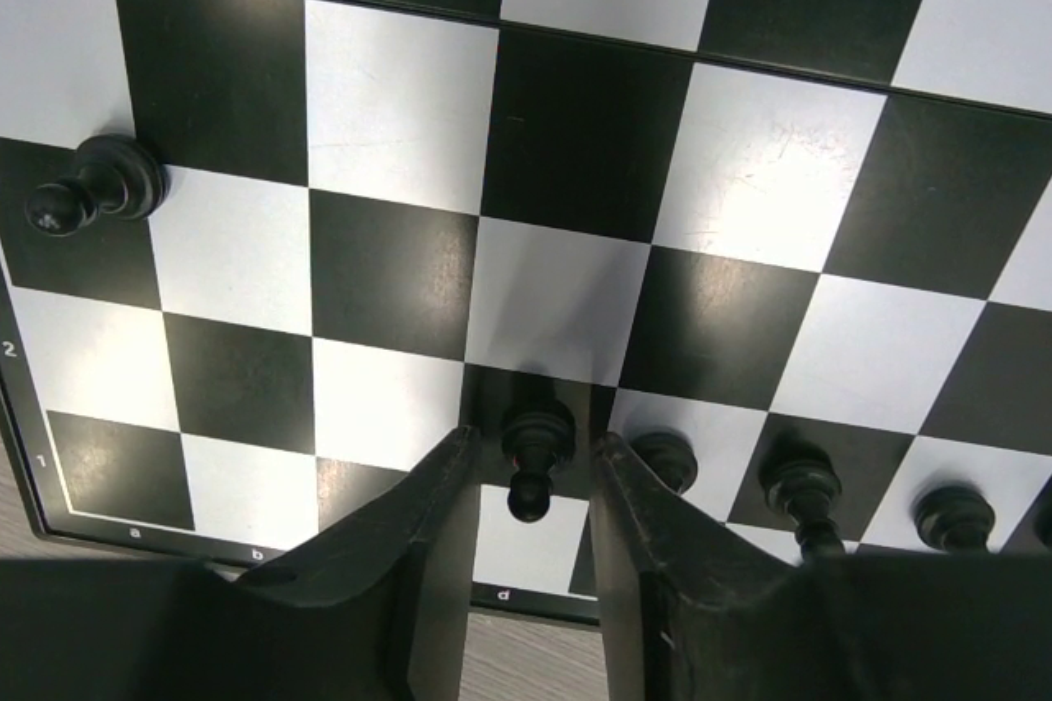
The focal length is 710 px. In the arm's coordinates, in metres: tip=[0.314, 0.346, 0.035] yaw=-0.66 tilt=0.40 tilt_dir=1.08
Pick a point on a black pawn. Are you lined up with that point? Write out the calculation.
Black pawn: at (115, 183)
Going straight down, the gripper lands at: (530, 442)
Offset right in the picture ≈ -0.071 m
Offset up in the picture ≈ 0.055 m
Picture right, in the arm's axes = (cos(yaw), sin(yaw)) = (cos(-0.66), sin(-0.66)) = (0.790, -0.613)
Picture up, in the arm's axes = (-sin(yaw), cos(yaw)) = (0.613, 0.790)
Move = offset right × picture right + offset up × picture up = -0.071 × (0.790, -0.613) + 0.055 × (0.613, 0.790) = (-0.022, 0.087) m
New position = tip + move = (0.314, 0.346) + (-0.022, 0.087) = (0.292, 0.433) m
Length of the move = √((-0.022)² + 0.087²) = 0.090 m
Lined up (within 0.02 m)? 0.090 ≥ 0.02, so no
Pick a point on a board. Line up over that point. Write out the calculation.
Board: at (685, 191)
Going straight down, the gripper lands at: (530, 442)
Offset right in the picture ≈ 0.028 m
Offset up in the picture ≈ 0.053 m
Picture right, in the arm's axes = (cos(yaw), sin(yaw)) = (cos(-0.66), sin(-0.66)) = (0.790, -0.613)
Picture up, in the arm's axes = (-sin(yaw), cos(yaw)) = (0.613, 0.790)
Move = offset right × picture right + offset up × picture up = 0.028 × (0.790, -0.613) + 0.053 × (0.613, 0.790) = (0.055, 0.025) m
New position = tip + move = (0.314, 0.346) + (0.055, 0.025) = (0.369, 0.371) m
Length of the move = √(0.055² + 0.025²) = 0.060 m
Lined up to begin with (within 0.02 m)? 0.060 ≥ 0.02, so no
